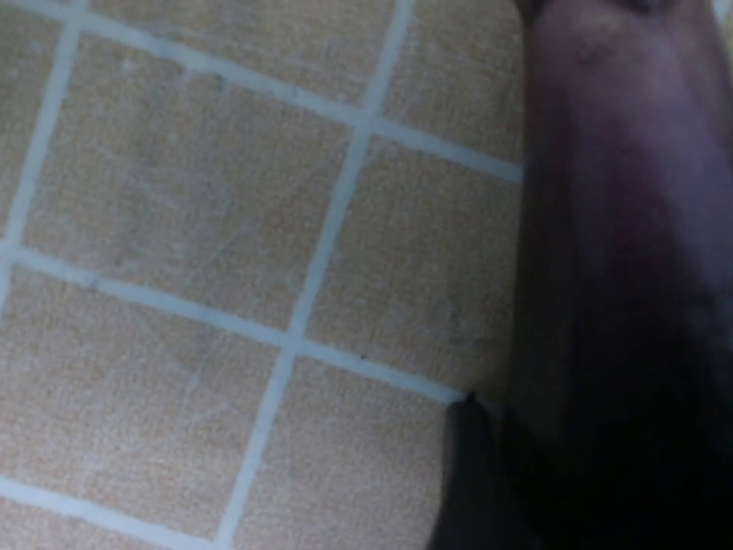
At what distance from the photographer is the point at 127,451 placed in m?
0.118

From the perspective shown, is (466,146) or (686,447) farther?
(466,146)

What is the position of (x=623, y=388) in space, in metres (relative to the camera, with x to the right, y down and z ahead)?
(0.036, 0.016, 0.100)

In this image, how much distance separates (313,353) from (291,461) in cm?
2.0

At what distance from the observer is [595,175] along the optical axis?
9.8 centimetres

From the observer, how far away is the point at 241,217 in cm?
11.5

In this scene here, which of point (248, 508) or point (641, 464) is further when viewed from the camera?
point (248, 508)

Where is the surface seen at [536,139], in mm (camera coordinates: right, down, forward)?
(25, -20, 105)

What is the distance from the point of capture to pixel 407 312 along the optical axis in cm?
12.0

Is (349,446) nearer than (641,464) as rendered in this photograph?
No

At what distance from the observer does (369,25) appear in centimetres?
11.4

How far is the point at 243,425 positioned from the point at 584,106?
0.075 meters

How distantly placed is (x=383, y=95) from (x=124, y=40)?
0.043m

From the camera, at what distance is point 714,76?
9.7cm

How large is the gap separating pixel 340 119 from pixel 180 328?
0.146 feet

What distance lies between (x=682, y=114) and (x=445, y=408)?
6.0cm

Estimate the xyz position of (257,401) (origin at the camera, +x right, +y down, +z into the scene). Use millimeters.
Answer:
(-19, 22, 119)

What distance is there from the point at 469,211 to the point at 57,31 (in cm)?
7.3

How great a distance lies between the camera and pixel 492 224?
0.392ft

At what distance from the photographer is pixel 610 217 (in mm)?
98

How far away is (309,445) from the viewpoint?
0.121 meters
